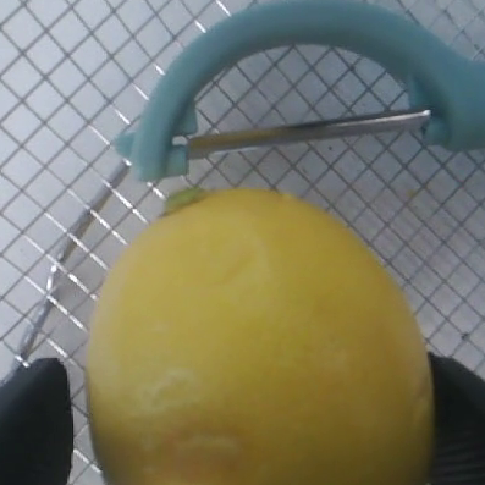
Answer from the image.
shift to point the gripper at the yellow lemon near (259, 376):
Right: 0.1 cm, up: 2.5 cm.
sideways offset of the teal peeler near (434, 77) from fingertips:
Right: 3.7 cm.
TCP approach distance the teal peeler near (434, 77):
2.3 cm.
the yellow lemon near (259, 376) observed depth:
8.3 cm.
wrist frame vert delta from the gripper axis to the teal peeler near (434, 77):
Up: 6.0 cm.
